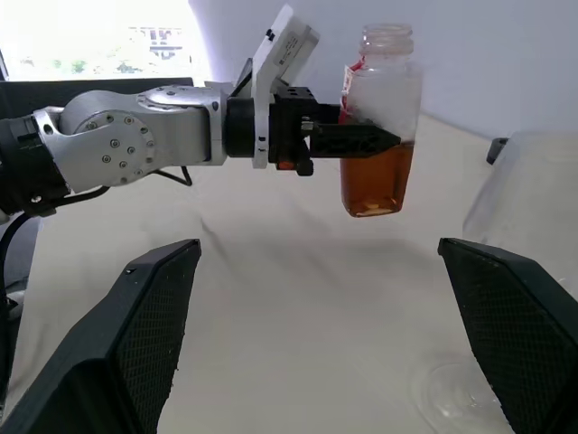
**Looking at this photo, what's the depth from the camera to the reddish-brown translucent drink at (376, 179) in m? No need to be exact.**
0.29 metres

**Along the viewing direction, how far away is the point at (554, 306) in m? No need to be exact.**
0.06 metres

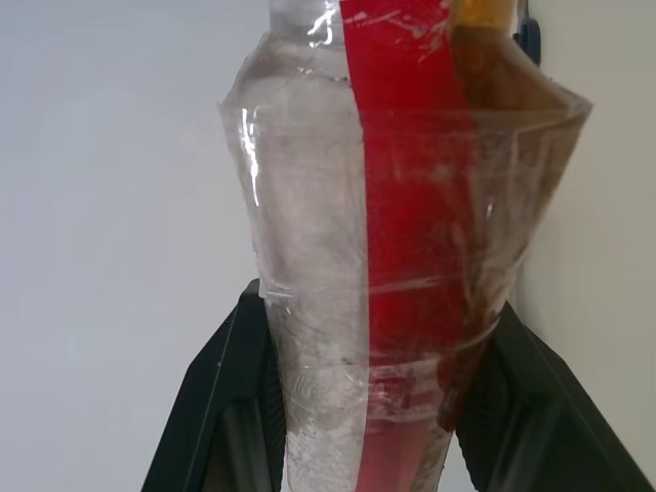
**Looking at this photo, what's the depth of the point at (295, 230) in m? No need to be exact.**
0.06 metres

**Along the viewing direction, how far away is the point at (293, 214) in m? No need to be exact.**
0.06 metres

